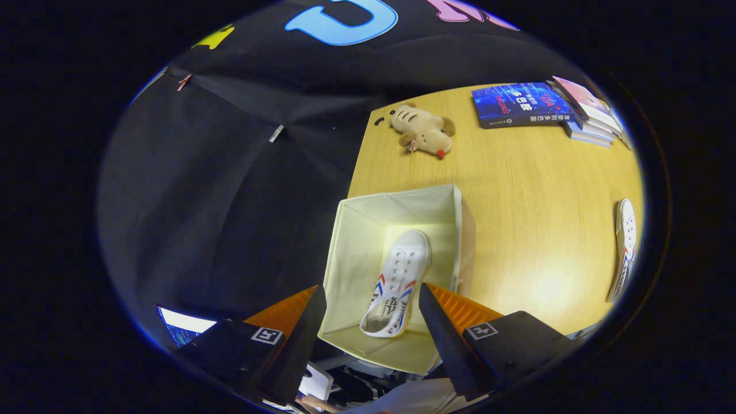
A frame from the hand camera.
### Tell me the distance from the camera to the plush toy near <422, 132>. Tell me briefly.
0.415 m, roughly.

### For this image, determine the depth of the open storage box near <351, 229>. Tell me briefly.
About 0.338 m.

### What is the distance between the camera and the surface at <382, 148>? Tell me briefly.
Roughly 0.586 m from the viewpoint.

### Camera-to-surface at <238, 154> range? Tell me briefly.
It's 0.638 m away.

